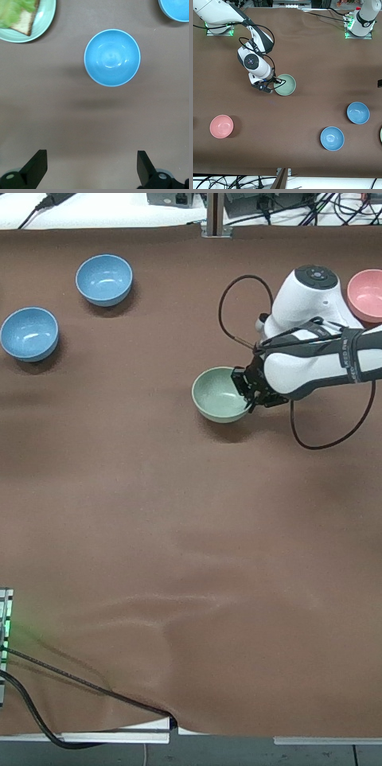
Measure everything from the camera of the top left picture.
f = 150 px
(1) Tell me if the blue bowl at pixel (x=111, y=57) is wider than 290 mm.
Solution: No.
